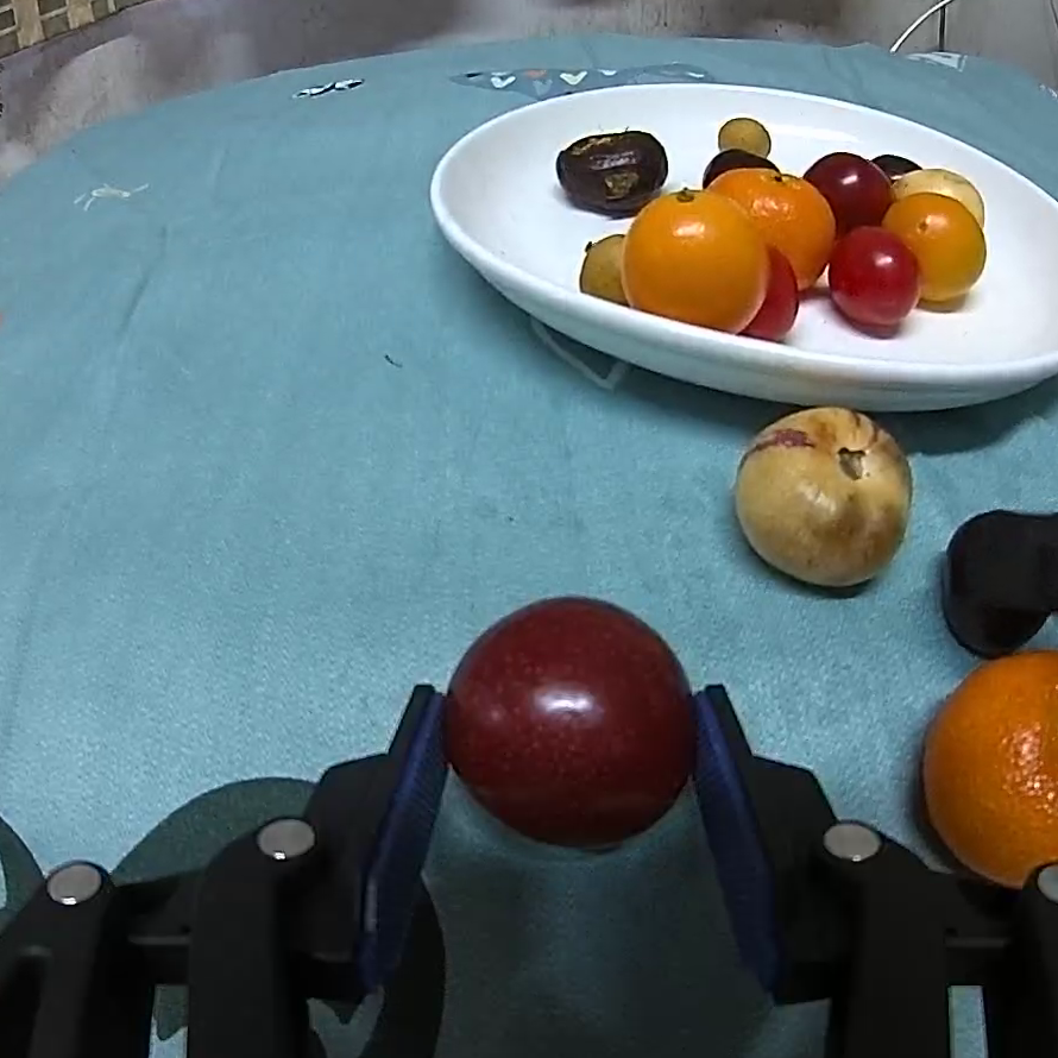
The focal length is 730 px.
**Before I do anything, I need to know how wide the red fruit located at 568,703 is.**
4.0 centimeters

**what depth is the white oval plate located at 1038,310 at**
22.0 centimeters

